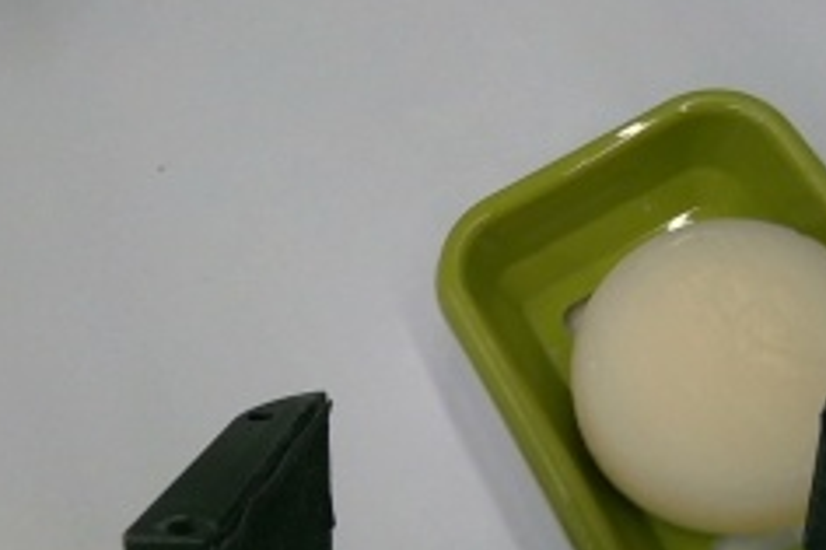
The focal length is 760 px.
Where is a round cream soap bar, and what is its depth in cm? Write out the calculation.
Location: (729, 390)
Edges: (630, 500), (822, 246)
Span in pixels = √((822 − 630)² + (500 − 246)²) = 318 px
True span ≈ 6.9 cm
Distance = focal length × true span / span in pixels = 760 × 6.9 / 318 = 16.5 cm
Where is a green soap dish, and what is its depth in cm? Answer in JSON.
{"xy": [631, 190], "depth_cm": 19.7}
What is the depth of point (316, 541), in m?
0.088
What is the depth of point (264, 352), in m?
0.220
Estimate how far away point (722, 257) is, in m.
0.163
